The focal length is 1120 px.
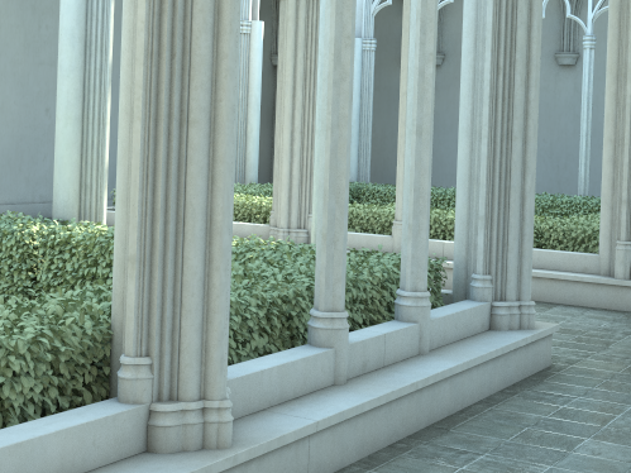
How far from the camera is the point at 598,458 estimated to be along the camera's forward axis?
7.08 m

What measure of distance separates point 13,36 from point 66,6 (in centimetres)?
1095

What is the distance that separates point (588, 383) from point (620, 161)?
488cm

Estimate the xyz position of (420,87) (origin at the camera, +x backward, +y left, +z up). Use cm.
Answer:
(-802, -75, 106)

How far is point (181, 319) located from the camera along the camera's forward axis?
5.42 metres

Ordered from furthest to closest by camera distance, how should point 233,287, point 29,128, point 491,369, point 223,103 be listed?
point 29,128, point 491,369, point 233,287, point 223,103

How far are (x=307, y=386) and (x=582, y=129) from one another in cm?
1678

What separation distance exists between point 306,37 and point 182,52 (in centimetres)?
1036

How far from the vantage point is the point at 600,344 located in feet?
36.3

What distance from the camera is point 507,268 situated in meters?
9.46

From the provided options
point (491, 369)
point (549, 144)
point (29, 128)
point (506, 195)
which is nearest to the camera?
point (491, 369)

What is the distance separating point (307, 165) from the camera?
15.7 metres

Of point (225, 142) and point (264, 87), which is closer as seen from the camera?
point (225, 142)

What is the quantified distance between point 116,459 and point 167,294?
79 cm

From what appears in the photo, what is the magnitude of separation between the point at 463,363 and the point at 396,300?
25.8 inches

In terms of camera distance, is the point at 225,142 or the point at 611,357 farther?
the point at 611,357

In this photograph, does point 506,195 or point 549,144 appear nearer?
point 506,195

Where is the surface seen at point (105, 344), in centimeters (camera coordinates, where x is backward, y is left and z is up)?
(-572, 107, -55)

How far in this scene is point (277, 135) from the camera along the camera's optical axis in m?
15.9

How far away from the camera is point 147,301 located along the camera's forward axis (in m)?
5.35

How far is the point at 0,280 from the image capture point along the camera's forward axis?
1100 centimetres

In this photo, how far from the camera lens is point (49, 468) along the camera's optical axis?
15.7 ft

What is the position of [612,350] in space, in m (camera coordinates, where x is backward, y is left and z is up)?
(-10.77, -2.74, -1.04)
